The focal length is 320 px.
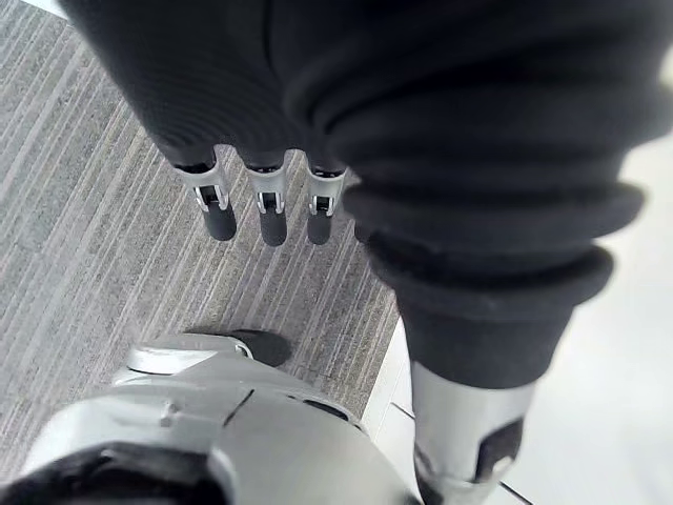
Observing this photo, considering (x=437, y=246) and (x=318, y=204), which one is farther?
(x=318, y=204)

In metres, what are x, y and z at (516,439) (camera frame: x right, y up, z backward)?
(0.049, -0.050, -0.091)

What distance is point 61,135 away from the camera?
1.657 ft

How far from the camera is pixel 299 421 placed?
0.284ft

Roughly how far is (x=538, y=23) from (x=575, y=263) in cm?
4.5

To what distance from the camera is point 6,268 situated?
47.4cm

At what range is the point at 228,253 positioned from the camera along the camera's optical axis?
534 millimetres

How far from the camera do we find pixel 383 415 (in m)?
0.516

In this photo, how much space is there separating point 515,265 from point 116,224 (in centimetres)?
60.1

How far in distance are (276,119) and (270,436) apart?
0.249 ft

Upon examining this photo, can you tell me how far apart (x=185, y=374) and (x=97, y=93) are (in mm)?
565

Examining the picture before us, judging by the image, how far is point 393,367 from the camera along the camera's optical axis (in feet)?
1.772

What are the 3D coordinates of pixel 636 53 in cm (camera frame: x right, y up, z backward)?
(3.6, 2.6, -3.9)

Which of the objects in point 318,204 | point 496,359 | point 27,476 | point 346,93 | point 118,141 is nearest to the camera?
point 346,93

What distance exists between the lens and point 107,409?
125 millimetres

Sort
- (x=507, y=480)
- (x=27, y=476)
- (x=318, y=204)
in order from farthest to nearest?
(x=507, y=480) → (x=318, y=204) → (x=27, y=476)

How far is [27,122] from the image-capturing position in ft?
1.632

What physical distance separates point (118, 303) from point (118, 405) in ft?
1.502

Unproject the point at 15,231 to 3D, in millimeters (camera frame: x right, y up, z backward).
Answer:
(-503, 46, -480)

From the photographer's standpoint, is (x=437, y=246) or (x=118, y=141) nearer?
(x=437, y=246)

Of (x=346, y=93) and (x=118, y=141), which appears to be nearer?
(x=346, y=93)

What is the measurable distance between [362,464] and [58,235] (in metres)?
0.612

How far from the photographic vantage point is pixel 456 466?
0.087 meters
